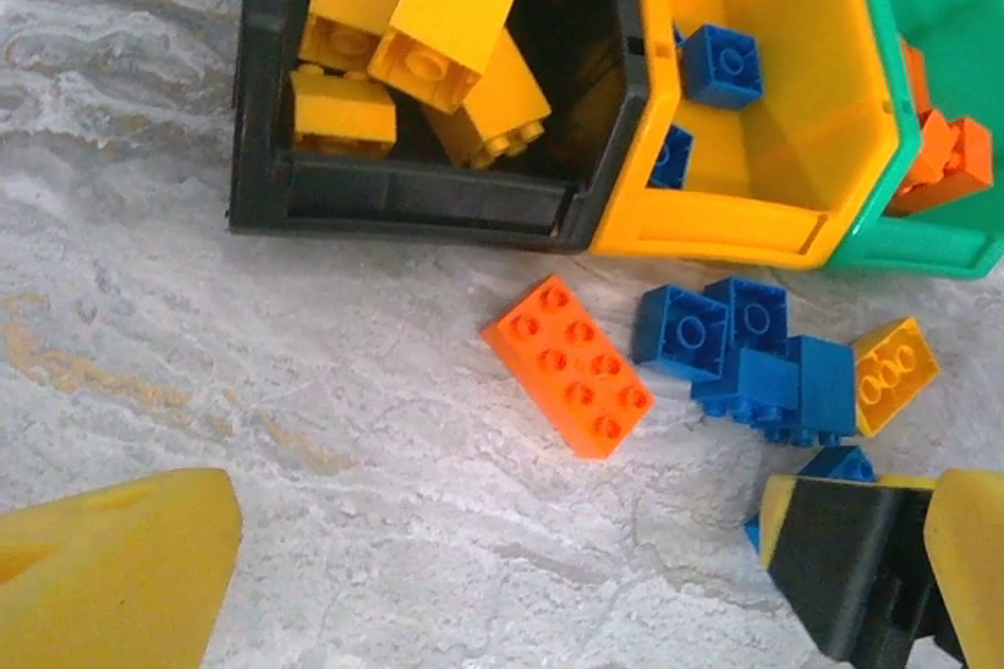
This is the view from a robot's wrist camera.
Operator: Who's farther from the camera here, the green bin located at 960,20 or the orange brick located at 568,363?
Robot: green bin
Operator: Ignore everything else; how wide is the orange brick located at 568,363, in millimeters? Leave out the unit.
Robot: 36
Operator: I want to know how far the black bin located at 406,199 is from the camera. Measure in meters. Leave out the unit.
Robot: 0.220
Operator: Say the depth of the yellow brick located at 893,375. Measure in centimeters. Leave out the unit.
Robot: 32.9
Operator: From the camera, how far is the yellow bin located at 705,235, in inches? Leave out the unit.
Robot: 10.8
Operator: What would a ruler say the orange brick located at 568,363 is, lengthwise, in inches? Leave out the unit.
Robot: 2.4
